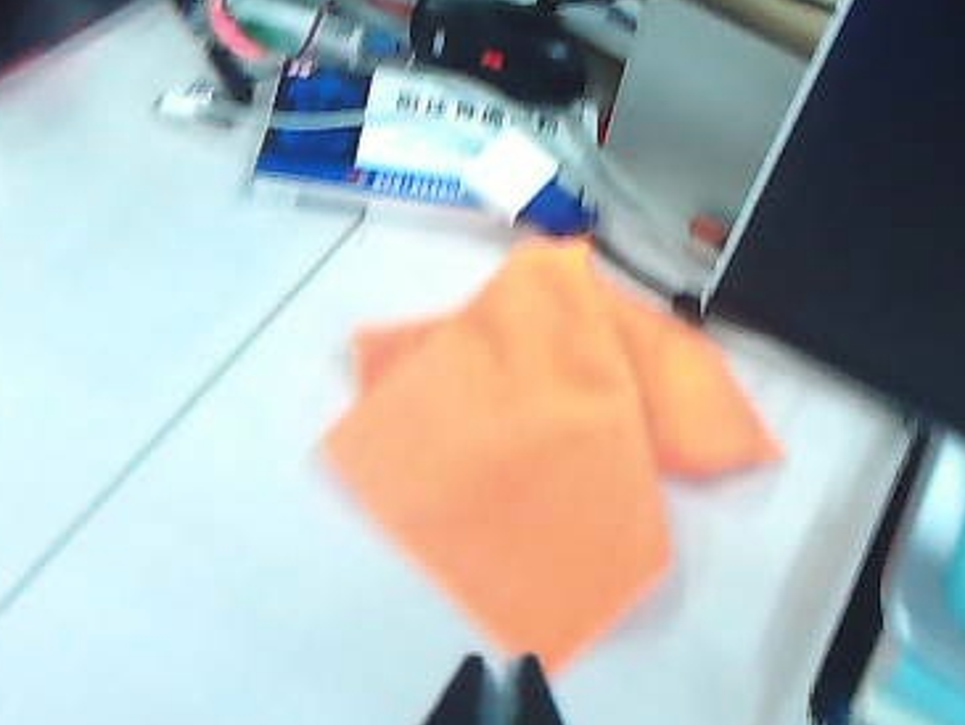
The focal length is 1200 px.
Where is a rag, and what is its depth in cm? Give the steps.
Pixel: (540, 459)
Endpoints: (408, 559), (660, 307)
Span in pixels = sqrt((660 - 408)^2 + (559 - 307)^2) = 356 px
True span ≈ 18.7 cm
Distance = focal length * true span / span in pixels = 1200 * 18.7 / 356 = 63.0 cm
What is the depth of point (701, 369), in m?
0.640
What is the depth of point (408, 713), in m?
0.532
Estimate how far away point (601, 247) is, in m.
0.701
